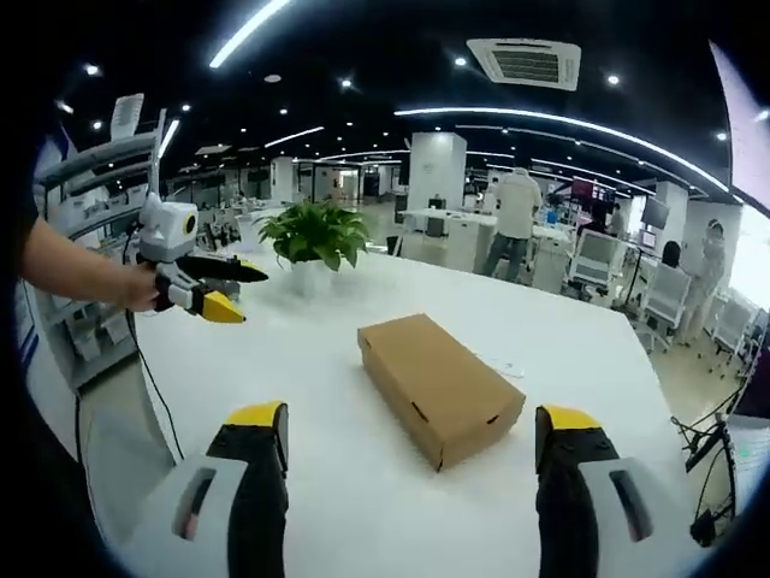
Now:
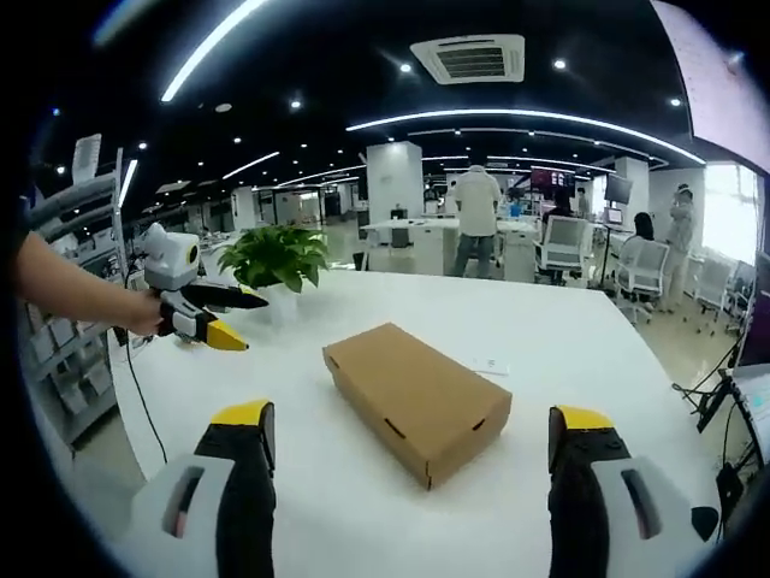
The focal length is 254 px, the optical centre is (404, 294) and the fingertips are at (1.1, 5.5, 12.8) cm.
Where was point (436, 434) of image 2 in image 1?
[455, 422]
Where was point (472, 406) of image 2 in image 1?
[488, 401]
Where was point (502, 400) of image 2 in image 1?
[514, 400]
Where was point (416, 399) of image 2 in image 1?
[442, 388]
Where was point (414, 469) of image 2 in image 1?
[428, 451]
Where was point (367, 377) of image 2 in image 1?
[399, 362]
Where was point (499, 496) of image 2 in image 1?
[498, 488]
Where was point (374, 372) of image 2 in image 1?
[406, 359]
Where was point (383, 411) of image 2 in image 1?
[410, 395]
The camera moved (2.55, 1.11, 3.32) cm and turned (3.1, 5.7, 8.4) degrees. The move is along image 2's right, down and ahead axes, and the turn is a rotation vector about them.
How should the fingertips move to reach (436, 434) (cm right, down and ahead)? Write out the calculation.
Match in image 1: (455, 422)
Lens distortion: too large to triangulate
Depth by eye ≈ 25.6 cm
Right of the camera ≈ 3.6 cm
Down from the camera ≈ 16.0 cm
Offset = (right, down, depth) - fingertips = (3.6, 16.0, 25.6) - (1.1, 5.5, 12.8) = (2.5, 10.5, 12.8) cm
Between the fingers? no
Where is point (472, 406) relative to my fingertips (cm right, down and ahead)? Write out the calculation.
Match in image 1: (488, 401)
Lens distortion: small
Corrected for the turn = (488, 401) rotated by (-3.1, -5.7, -8.4) degrees = (478, 402)
Shift in x = 478 - 472 = 6 px, too small to triangulate
Depth by eye ≈ 29.5 cm
Right of the camera ≈ 8.7 cm
Down from the camera ≈ 14.4 cm
Offset = (right, down, depth) - fingertips = (8.7, 14.4, 29.5) - (1.1, 5.5, 12.8) = (7.6, 8.9, 16.7) cm
Between the fingers? no
